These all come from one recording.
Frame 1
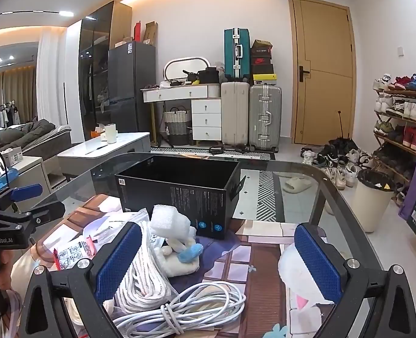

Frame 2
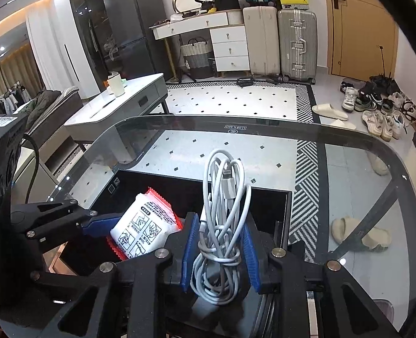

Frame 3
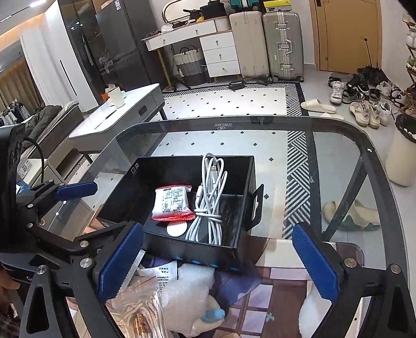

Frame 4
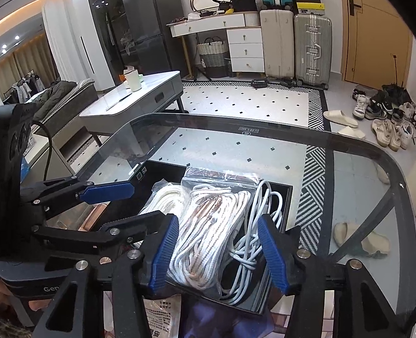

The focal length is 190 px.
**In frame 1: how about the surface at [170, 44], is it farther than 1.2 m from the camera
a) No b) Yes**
b)

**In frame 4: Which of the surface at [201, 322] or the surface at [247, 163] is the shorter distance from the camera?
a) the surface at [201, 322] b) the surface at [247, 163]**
a)

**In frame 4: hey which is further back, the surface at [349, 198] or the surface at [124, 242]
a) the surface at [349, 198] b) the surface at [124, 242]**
a)

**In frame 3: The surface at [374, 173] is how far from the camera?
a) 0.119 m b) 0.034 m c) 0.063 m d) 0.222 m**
d)

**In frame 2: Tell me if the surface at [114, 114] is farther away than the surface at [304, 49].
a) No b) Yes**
a)

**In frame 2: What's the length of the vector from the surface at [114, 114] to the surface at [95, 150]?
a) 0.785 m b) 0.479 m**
b)

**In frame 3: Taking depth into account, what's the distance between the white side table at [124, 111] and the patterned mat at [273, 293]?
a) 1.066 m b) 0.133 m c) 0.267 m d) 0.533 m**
a)

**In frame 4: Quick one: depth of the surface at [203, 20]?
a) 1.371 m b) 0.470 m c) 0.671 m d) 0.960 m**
a)

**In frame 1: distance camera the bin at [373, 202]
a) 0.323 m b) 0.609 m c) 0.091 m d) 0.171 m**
b)

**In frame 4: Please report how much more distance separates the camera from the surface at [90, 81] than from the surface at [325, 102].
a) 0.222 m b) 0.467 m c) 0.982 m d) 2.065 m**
a)

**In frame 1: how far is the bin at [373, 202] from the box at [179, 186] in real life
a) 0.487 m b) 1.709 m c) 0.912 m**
c)

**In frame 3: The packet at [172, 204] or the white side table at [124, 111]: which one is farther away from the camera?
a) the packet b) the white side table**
b)

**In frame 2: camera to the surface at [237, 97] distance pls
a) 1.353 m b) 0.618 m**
a)

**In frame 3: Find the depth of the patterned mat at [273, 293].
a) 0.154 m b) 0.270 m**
a)

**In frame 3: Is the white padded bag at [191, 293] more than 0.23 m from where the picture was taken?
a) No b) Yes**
a)

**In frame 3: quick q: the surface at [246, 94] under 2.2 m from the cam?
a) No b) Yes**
b)

